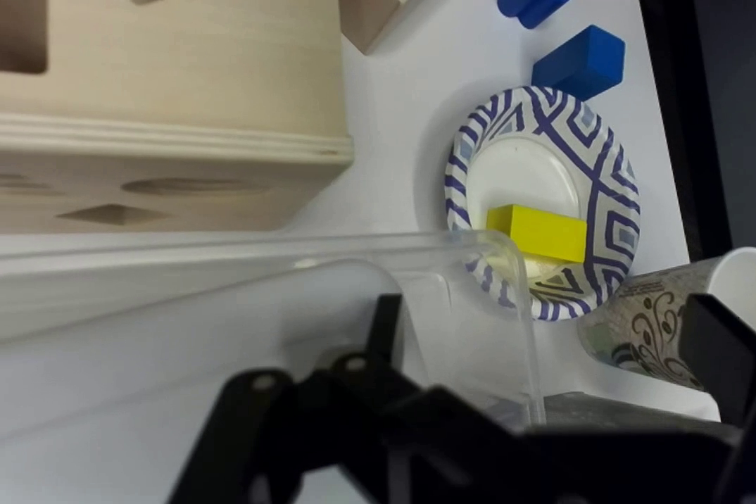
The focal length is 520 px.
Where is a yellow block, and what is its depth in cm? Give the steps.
Pixel: (547, 234)
Edges: (486, 222), (586, 243)
Apparent size = √((586 − 486)² + (243 − 222)²) = 102 px
Physical size ≈ 6.7 cm
Distance = focal length × physical size ÷ apparent size = 520 × 6.7 ÷ 102 = 34.2 cm
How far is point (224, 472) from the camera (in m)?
0.08
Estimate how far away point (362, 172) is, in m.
0.31
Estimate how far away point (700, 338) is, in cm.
14.7
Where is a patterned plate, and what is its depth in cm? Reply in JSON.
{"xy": [534, 115], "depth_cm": 34.2}
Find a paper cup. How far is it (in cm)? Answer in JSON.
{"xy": [631, 328], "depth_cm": 31.8}
